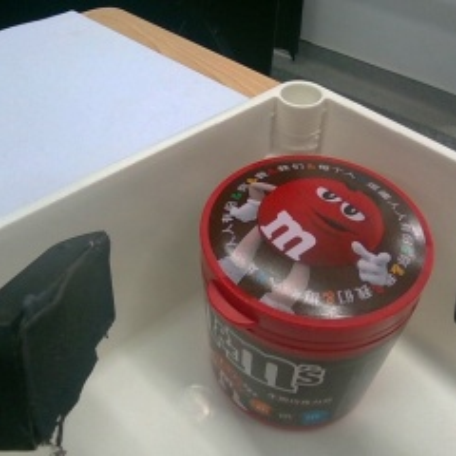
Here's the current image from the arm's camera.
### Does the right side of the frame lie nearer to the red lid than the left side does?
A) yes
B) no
A)

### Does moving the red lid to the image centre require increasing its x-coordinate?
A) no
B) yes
A)

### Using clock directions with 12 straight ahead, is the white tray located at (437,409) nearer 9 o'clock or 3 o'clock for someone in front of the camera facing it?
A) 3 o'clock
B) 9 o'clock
B)

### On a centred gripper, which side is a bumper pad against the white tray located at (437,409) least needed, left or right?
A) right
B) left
B)

